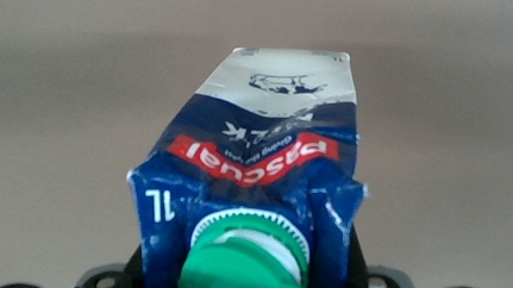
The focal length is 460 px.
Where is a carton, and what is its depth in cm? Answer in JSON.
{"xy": [262, 146], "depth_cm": 12.9}
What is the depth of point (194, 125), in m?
0.138
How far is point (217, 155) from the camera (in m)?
0.123
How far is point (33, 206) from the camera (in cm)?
55.7
